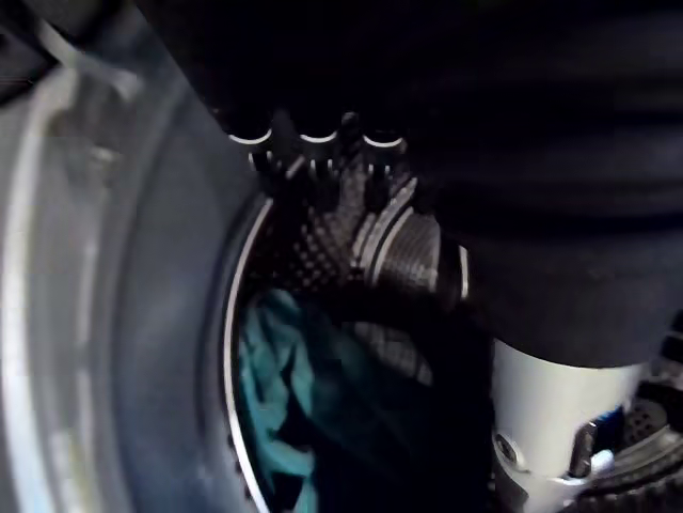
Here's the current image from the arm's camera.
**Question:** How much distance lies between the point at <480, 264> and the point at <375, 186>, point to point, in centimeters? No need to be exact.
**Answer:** 9 cm.

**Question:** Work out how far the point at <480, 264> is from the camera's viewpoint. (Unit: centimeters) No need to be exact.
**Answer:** 6 cm.

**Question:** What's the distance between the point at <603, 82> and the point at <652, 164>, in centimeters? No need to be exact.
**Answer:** 1 cm.

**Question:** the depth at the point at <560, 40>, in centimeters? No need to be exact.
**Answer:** 4 cm.

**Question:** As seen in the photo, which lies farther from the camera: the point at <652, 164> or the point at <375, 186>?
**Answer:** The point at <375, 186>.

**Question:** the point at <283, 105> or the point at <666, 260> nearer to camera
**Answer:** The point at <666, 260>.

